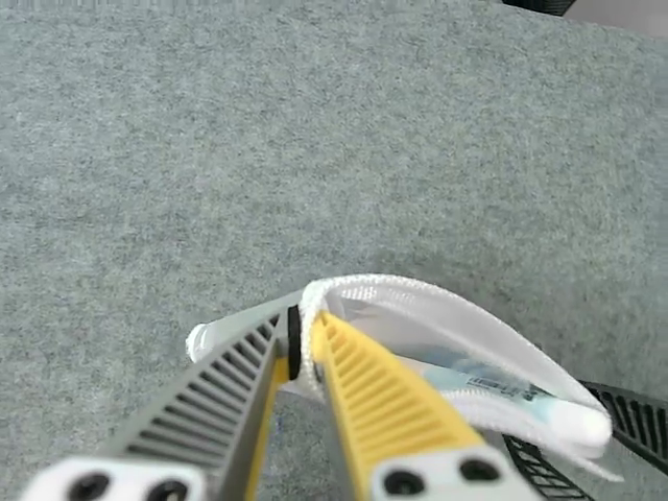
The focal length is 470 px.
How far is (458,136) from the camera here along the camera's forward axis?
42.8cm

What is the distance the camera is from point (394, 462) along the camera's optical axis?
0.249 ft

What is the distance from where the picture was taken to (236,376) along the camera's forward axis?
102 millimetres

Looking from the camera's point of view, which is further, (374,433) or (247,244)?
(247,244)

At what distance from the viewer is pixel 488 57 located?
18.51 inches

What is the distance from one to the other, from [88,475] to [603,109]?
1.780 ft

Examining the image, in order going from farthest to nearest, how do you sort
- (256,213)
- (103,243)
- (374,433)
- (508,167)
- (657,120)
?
1. (657,120)
2. (508,167)
3. (256,213)
4. (103,243)
5. (374,433)

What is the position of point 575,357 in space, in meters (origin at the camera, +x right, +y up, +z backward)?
(0.197, -0.088, -0.372)

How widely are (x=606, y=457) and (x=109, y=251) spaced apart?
388 mm

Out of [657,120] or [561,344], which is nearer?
[561,344]

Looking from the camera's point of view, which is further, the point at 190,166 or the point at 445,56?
the point at 445,56

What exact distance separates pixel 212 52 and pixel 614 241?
0.387 metres

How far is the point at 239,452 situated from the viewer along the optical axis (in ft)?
0.280

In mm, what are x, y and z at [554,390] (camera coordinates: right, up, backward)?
(79, -50, -162)

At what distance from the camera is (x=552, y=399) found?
159 mm

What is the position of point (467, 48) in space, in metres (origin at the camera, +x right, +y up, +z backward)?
(0.142, 0.194, -0.469)

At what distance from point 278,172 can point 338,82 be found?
109 millimetres

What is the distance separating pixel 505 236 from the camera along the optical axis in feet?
1.310

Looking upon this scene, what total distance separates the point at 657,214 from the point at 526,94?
16.4 centimetres

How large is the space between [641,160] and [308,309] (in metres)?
0.462

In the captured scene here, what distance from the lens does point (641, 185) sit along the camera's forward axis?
45.1cm

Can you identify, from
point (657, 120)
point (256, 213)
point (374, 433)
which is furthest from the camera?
point (657, 120)

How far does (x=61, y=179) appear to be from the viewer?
0.342 metres
